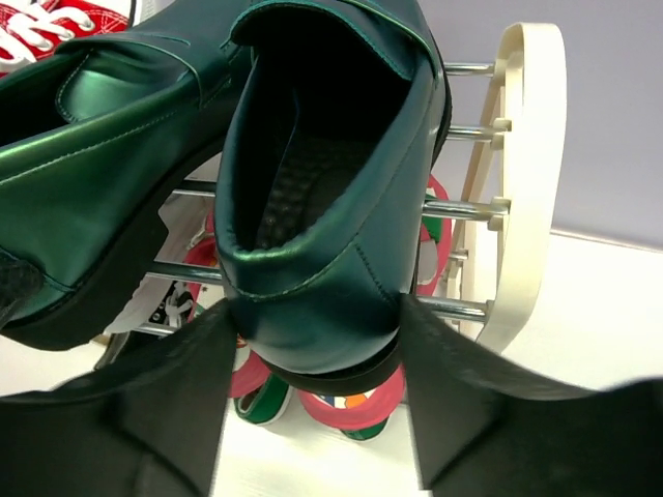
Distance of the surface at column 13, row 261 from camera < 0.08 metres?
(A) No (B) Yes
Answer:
(A) No
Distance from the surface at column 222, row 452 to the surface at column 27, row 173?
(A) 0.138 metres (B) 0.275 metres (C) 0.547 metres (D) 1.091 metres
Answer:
(A) 0.138 metres
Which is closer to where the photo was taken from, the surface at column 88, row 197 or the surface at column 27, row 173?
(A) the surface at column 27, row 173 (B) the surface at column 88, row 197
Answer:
(A) the surface at column 27, row 173
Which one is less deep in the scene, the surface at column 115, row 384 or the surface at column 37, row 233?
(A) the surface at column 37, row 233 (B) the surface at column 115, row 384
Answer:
(B) the surface at column 115, row 384
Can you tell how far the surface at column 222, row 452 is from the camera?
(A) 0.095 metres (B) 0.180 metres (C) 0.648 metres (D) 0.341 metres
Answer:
(A) 0.095 metres
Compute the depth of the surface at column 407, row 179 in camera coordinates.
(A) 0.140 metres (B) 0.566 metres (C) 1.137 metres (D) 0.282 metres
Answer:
(A) 0.140 metres
